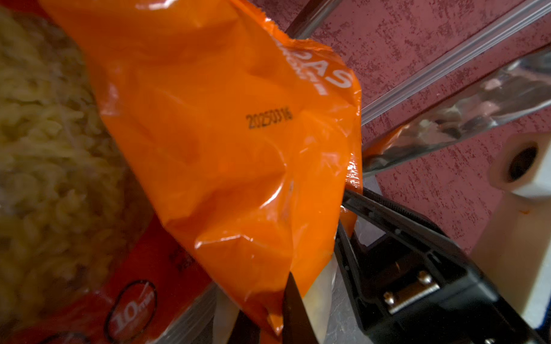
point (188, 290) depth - 0.11 metres.
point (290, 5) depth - 0.27 metres.
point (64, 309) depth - 0.07 metres.
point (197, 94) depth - 0.06 metres.
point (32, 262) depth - 0.07 metres.
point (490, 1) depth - 0.37 metres.
